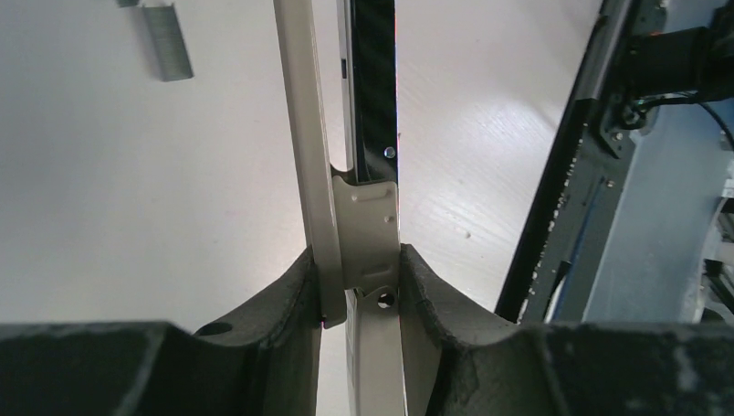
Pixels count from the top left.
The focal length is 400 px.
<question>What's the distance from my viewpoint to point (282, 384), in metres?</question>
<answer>0.061 metres</answer>
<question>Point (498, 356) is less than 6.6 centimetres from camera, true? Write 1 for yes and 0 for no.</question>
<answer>1</answer>
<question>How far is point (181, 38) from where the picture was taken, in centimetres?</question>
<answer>18.7 centimetres</answer>
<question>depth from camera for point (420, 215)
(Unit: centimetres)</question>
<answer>29.3 centimetres</answer>
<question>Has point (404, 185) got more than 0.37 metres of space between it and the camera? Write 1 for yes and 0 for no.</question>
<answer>0</answer>
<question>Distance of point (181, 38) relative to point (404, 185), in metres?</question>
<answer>0.162 metres</answer>
